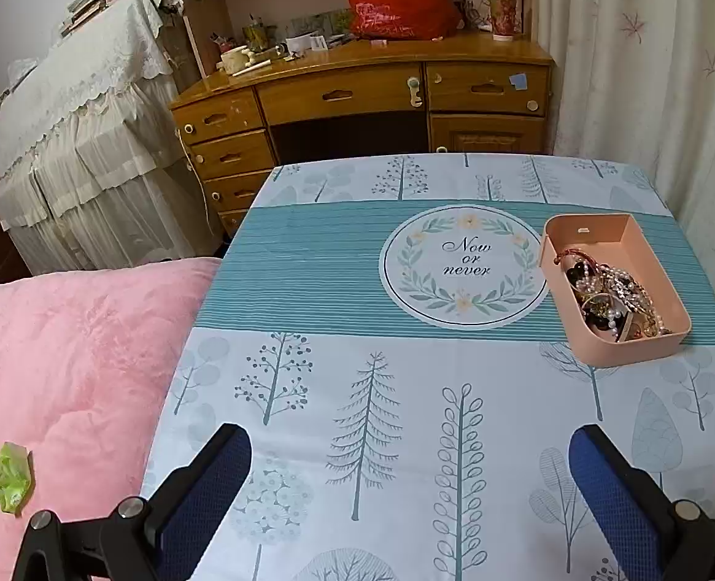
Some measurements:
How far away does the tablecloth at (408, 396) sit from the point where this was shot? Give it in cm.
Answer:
roughly 33.1 cm
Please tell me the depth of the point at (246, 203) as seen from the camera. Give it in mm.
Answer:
roughly 1327 mm
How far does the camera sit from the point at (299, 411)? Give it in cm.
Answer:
roughly 34.2 cm
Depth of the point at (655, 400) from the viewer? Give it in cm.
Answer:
roughly 26.4 cm
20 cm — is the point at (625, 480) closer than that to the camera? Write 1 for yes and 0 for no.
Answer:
1
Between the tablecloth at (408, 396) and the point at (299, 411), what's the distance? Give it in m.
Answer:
roughly 0.104 m
